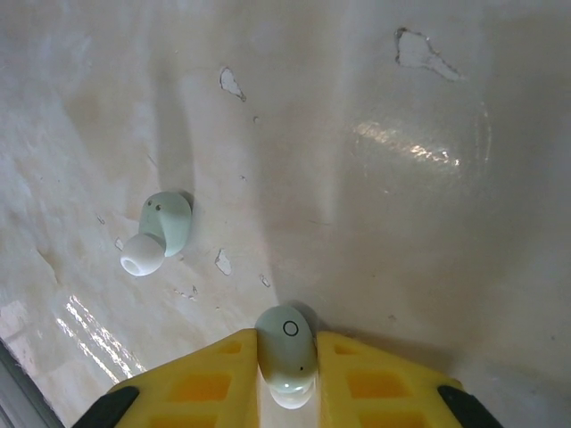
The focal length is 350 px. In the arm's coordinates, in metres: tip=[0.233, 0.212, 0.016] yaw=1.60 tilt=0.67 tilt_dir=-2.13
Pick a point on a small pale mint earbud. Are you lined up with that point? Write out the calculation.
Small pale mint earbud: at (161, 238)
Spot straight below the gripper: (288, 350)
Gap right in the image ≈ -0.040 m
Gap up in the image ≈ 0.027 m
Image right, in the arm's axes = (cos(yaw), sin(yaw)) = (cos(1.60), sin(1.60)) = (-0.029, 1.000)
Image up, in the arm's axes = (-sin(yaw), cos(yaw)) = (-1.000, -0.029)
Move = gap right × image right + gap up × image up = -0.040 × (-0.029, 1.000) + 0.027 × (-1.000, -0.029) = (-0.026, -0.041) m
Goal = tip + move = (0.233, 0.212) + (-0.026, -0.041) = (0.207, 0.171) m
Length of the move = √((-0.026)² + (-0.041)²) = 0.049 m
Lined up (within 0.02 m)? 0.049 ≥ 0.02, so no
